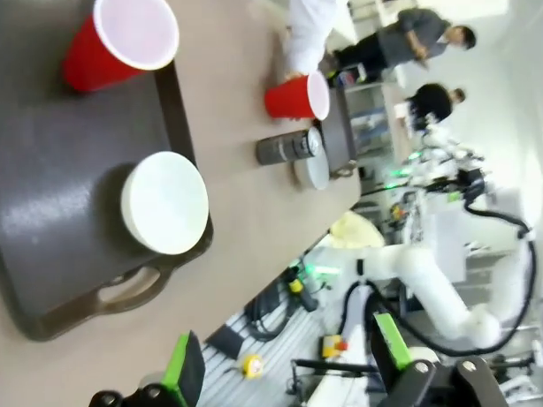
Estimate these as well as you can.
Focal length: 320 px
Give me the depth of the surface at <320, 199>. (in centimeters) 82.0 centimeters
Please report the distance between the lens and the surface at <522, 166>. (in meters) 3.531 meters
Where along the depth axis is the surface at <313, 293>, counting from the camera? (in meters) 1.034 meters
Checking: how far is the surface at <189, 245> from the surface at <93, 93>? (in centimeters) 21.0 centimeters
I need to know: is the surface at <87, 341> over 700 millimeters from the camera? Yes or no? no
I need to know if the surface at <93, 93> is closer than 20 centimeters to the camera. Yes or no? no
